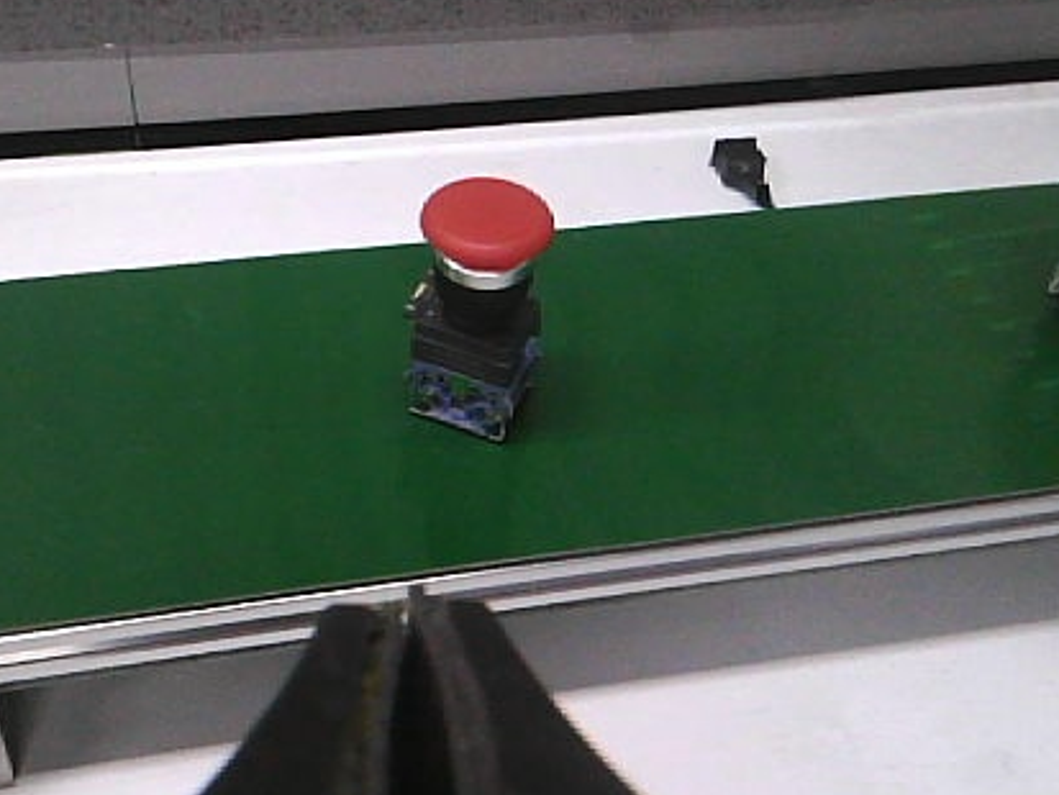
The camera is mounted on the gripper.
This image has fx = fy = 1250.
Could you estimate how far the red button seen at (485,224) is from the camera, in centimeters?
Approximately 33.5 cm.
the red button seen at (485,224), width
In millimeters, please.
Approximately 35 mm.
